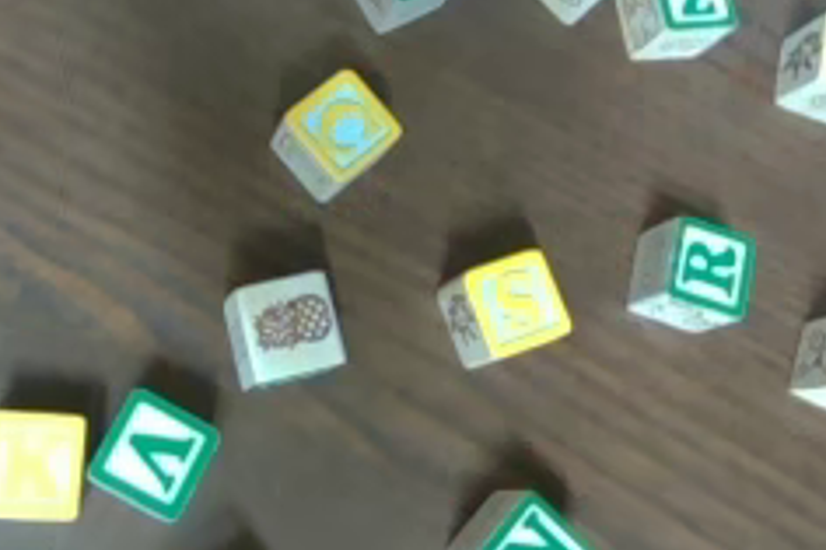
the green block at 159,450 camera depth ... 13.4 in
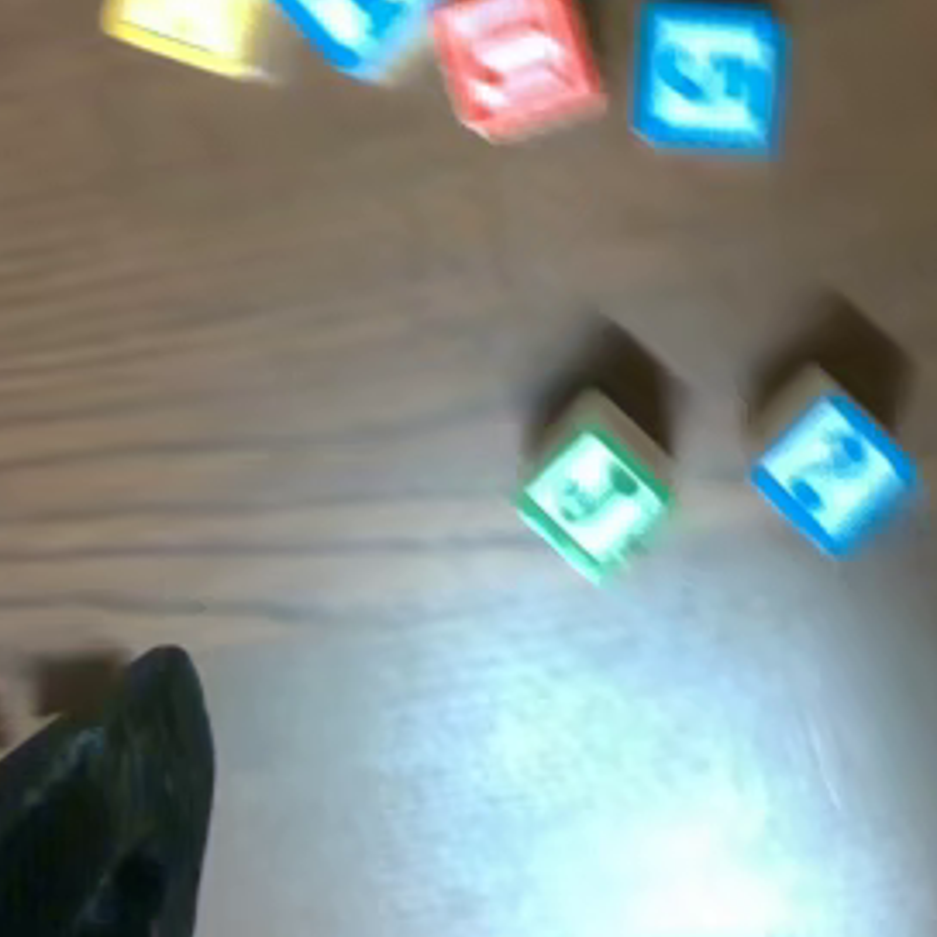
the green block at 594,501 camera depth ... 10.7 in
